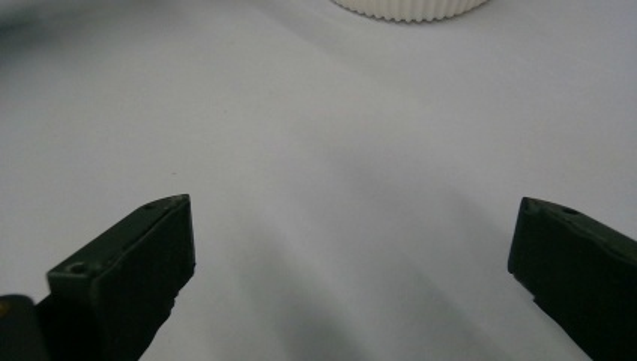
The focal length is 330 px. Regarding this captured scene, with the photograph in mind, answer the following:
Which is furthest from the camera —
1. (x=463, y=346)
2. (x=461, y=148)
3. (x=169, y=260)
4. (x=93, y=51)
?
(x=93, y=51)

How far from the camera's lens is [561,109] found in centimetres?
16.5

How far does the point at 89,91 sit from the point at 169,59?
0.188ft

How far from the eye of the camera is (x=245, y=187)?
159 millimetres

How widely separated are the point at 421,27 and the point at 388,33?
0.074 ft

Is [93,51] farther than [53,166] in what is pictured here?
Yes

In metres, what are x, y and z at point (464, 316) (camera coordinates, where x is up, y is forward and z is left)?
(-0.048, 0.114, -0.052)

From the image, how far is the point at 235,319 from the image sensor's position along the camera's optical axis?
0.123 meters

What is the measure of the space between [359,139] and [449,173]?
0.047 metres

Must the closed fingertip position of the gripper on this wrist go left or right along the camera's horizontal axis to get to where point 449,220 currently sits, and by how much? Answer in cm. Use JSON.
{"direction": "right", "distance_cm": 4.6}

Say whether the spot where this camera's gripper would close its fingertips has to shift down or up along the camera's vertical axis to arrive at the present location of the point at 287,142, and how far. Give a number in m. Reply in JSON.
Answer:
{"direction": "up", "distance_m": 0.027}

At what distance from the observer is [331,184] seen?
0.154 m

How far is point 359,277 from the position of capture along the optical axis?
12.7 cm

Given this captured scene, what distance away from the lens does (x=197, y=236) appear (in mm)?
146

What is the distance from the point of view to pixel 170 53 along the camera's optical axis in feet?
0.782

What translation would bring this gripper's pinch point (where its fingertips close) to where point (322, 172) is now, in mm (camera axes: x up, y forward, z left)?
(10, 46, 7)

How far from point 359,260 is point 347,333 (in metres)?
0.027

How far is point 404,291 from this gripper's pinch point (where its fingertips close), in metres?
0.043

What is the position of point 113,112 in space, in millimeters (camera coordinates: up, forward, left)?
(43, 206, 130)

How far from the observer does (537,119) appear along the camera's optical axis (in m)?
0.163

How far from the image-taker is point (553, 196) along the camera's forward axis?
13.7 cm

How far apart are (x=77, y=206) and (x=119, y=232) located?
12.6cm

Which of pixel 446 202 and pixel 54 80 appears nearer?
pixel 446 202

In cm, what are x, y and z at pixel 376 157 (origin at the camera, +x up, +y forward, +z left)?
(1.1, 16.0, -2.9)

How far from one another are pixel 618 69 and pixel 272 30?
0.696 ft

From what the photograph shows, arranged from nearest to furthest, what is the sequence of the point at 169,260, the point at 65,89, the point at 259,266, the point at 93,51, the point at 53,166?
the point at 169,260
the point at 259,266
the point at 53,166
the point at 65,89
the point at 93,51

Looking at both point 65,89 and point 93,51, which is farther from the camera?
point 93,51
